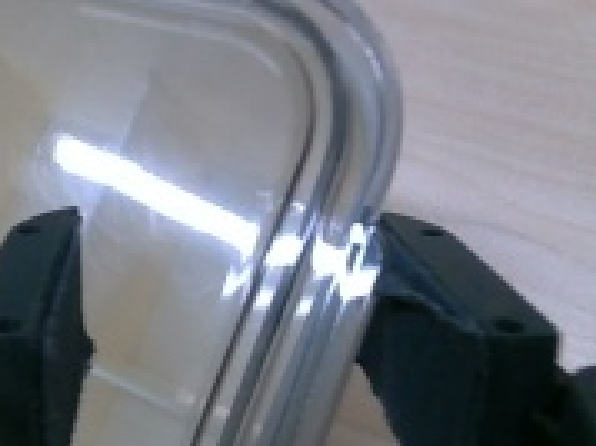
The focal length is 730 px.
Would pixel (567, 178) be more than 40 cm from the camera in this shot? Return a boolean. False
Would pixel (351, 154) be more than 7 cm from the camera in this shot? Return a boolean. True
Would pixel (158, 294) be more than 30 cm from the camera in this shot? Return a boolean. False
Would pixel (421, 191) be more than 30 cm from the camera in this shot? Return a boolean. False
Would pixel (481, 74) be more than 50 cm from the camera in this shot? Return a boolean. False
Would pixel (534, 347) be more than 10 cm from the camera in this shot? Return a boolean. False
